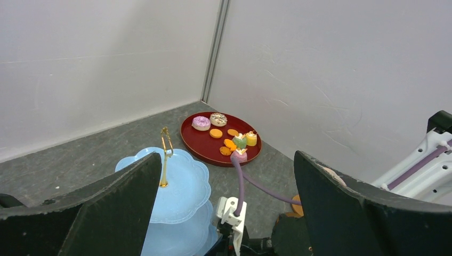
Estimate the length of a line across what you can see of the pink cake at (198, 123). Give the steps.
True size ≈ 6.8 cm
Edge pixels: (192, 123), (210, 123)
Size in the image = 210 - 192 = 18 px
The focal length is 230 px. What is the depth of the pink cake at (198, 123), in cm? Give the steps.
Depth = focal length × true size / size in the image = 230 × 6.8 / 18 = 86.9 cm
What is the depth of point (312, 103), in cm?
79.3
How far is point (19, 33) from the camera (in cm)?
49.4
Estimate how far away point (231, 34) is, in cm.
91.0
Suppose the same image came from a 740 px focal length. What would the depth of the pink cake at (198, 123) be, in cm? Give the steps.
Depth = focal length × true size / size in the image = 740 × 6.8 / 18 = 279.6 cm
